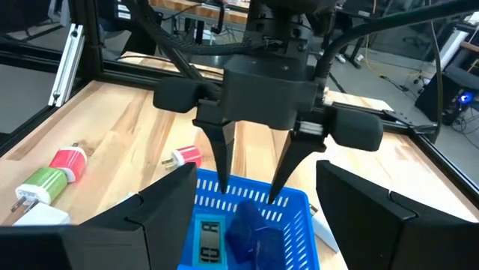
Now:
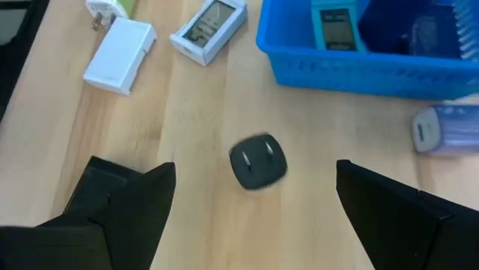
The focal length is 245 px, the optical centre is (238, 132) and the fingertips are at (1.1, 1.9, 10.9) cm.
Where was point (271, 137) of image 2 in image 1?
out of view
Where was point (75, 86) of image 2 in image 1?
out of view
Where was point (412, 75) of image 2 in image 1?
out of view
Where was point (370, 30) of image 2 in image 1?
[231, 241]
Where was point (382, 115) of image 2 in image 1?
out of view
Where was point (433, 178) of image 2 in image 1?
out of view
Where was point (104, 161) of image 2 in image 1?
out of view
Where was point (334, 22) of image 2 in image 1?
[209, 232]
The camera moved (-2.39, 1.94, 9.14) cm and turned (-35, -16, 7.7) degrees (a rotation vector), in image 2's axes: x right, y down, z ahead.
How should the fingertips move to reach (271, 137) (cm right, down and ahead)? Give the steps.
Match in image 1: out of view, so can't triangulate
Estimated depth ≈ 14.1 cm
Right of the camera = (x - centre x) * depth / focal length = (271 - 238) * 14.1 / 245 = 1.9 cm
Down from the camera = (y - centre y) * depth / focal length = (137 - 132) * 14.1 / 245 = 0.3 cm
From the fingertips = (right, down, depth) - fingertips = (1.9, 0.3, 14.1) - (1.1, 1.9, 10.9) = (0.8, -1.6, 3.2) cm
Would the fingertips close on that exact spot? no
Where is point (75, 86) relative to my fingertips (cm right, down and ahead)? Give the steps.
Match in image 1: out of view, so can't triangulate
Estimated depth ≈ 20.6 cm
Right of the camera ≈ -13.9 cm
Down from the camera ≈ -3.9 cm
From the fingertips = (right, down, depth) - fingertips = (-13.9, -3.9, 20.6) - (1.1, 1.9, 10.9) = (-15.0, -5.8, 9.7) cm
Would the fingertips close on that exact spot? no
